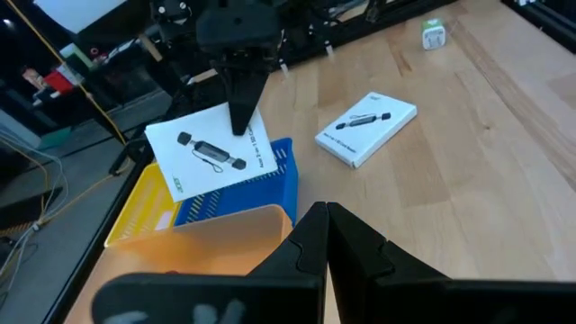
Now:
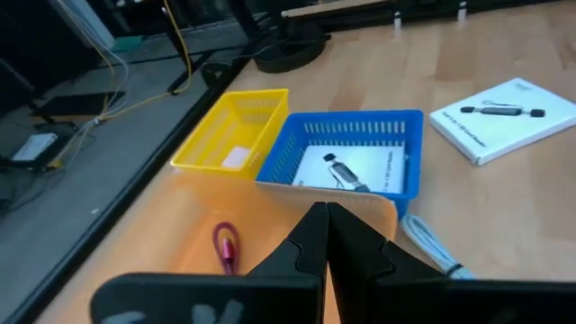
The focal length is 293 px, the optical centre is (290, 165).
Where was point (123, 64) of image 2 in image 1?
[55, 160]
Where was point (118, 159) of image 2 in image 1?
[69, 260]
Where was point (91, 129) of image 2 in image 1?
[31, 237]
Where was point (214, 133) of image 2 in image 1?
[143, 205]
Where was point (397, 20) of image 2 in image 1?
[283, 65]
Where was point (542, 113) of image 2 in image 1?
[389, 115]
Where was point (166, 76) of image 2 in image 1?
[104, 160]
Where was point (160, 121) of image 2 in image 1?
[108, 206]
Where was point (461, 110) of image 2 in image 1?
[336, 127]
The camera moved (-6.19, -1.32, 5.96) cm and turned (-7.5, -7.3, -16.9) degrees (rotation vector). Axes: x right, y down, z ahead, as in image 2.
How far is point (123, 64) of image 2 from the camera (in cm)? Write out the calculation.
Same point in image 1: (55, 160)
Lens distortion: small
With the camera's turn undone = (55, 160) rotated by (7.5, 7.3, 16.9) degrees = (122, 65)
Shift in x = 122 - 123 = -1 px, too small to triangulate
Depth by eye: about 410.6 cm
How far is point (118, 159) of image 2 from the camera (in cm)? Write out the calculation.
Same point in image 1: (69, 260)
Lens distortion: small
With the camera's turn undone = (69, 260) rotated by (7.5, 7.3, 16.9) degrees = (115, 158)
Shift in x = 115 - 118 = -3 px, too small to triangulate
Depth by eye: about 233.9 cm
